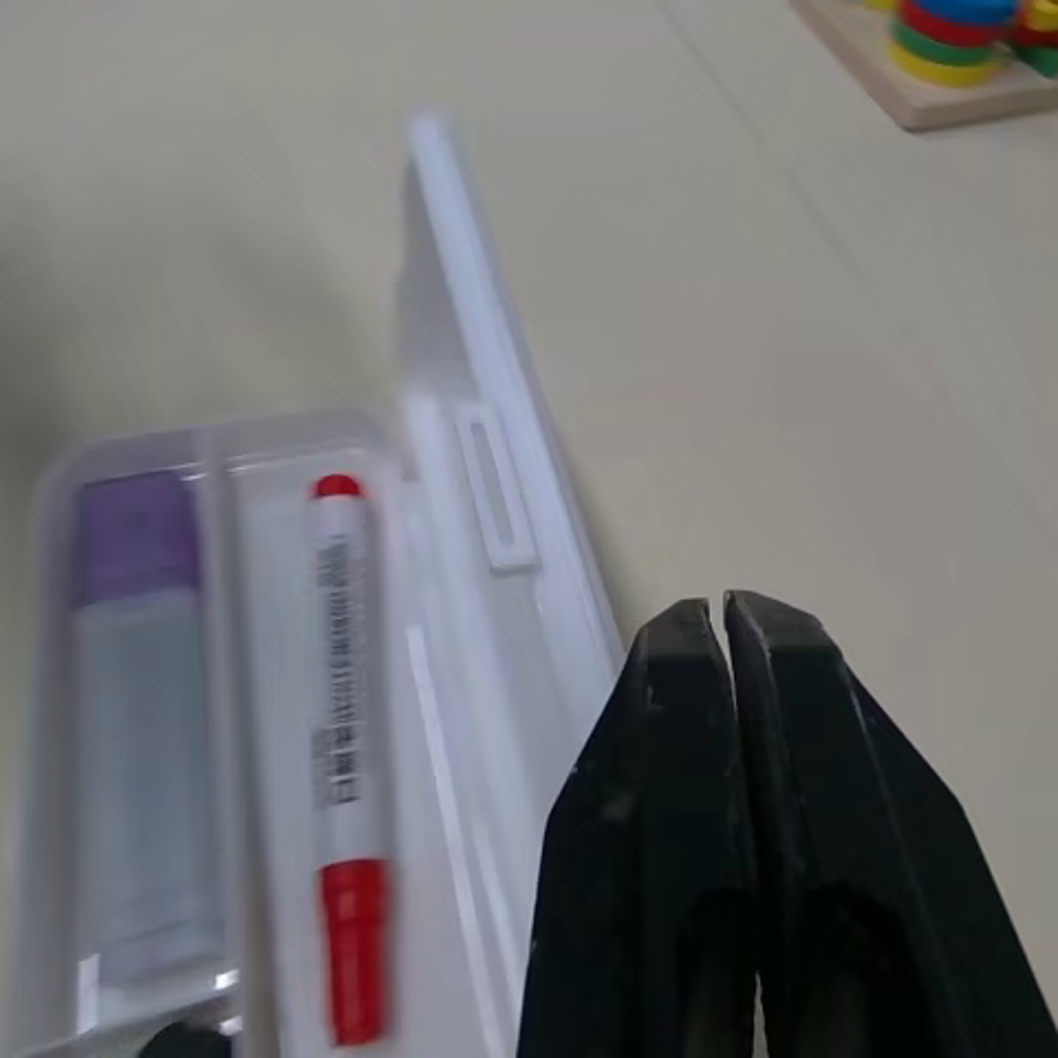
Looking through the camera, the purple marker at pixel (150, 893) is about 0.174m away.
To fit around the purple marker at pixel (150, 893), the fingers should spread 0.028m.
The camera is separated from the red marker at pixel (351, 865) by 0.175m.
